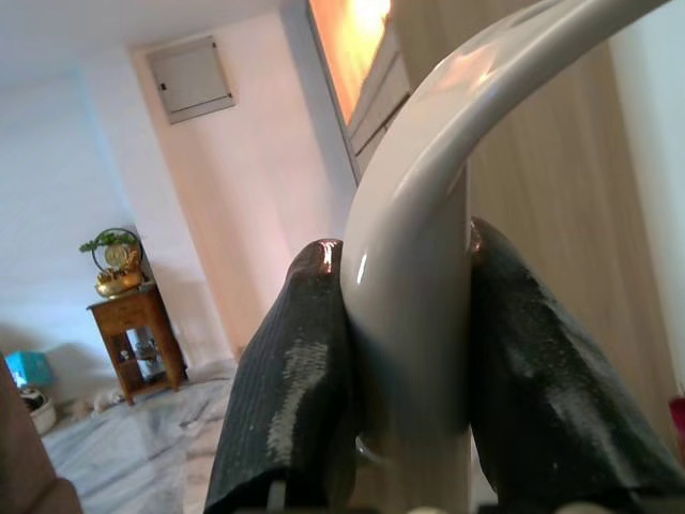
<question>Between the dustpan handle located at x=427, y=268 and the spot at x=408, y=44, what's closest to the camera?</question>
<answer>The dustpan handle located at x=427, y=268</answer>
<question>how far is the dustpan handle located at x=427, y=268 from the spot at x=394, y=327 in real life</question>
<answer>0.010 m</answer>
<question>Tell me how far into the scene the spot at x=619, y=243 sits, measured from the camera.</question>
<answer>0.915 m</answer>
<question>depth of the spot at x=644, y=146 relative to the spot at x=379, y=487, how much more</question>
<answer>0.806 m</answer>
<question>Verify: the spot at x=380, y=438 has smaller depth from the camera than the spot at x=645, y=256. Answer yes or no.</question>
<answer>Yes</answer>
